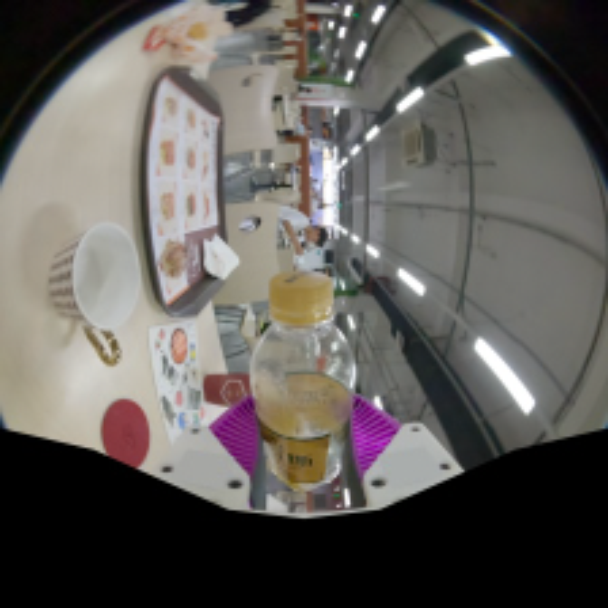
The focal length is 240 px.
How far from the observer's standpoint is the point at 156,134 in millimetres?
204

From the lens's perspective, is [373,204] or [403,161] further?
[373,204]

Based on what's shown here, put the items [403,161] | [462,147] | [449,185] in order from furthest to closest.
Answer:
1. [403,161]
2. [449,185]
3. [462,147]

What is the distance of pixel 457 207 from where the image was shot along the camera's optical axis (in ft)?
9.882

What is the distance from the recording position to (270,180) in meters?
4.315

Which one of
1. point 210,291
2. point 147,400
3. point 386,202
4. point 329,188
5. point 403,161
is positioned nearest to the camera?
point 147,400

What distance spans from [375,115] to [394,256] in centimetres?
388.5

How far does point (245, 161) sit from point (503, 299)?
4.003m

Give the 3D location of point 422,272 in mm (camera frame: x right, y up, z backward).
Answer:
(2338, 601, -4332)

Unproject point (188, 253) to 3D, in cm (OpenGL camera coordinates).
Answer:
(-19.7, 8.2, -36.0)

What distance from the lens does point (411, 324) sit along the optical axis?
4.328m

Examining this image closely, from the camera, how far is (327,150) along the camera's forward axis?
6.350m

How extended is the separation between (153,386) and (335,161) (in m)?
7.954

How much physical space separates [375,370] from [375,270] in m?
2.964

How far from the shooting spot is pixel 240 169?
9.153ft

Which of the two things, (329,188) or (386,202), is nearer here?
(386,202)

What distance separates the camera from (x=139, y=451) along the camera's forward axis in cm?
18.2

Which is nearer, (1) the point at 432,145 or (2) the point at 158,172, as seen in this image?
(2) the point at 158,172

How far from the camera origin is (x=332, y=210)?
293.40 inches

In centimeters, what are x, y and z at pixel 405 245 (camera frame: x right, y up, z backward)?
(224.3, 127.7, -487.1)

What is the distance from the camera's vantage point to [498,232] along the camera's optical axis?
2.255m

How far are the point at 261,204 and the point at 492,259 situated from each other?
3281mm

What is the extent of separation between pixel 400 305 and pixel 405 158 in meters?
3.406
